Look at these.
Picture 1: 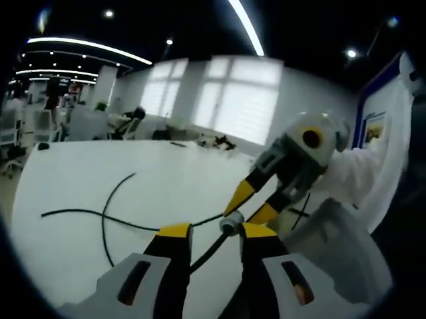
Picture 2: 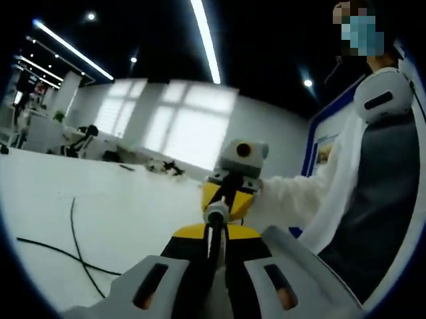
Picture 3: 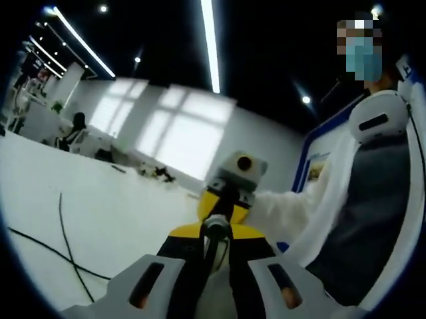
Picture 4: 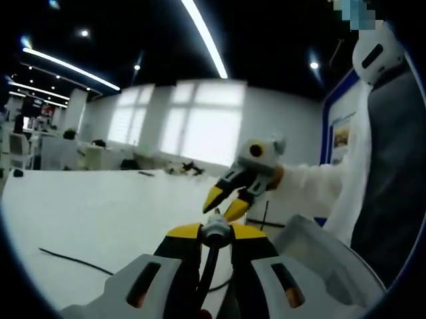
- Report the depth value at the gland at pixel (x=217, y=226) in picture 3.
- Estimated at 11.1 centimeters.
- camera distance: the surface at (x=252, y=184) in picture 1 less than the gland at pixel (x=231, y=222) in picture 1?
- No.
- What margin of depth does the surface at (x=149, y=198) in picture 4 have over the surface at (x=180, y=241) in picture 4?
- Looks like 66.3 centimeters.
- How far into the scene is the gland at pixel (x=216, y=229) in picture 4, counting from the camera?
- Close to 9.4 centimeters.
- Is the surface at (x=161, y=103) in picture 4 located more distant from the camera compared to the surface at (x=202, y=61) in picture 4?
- Yes.
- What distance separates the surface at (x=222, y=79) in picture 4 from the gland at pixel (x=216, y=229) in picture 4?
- The distance is about 305.0 centimeters.
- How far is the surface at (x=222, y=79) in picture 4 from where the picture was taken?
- It's roughly 258.9 centimeters from the lens.
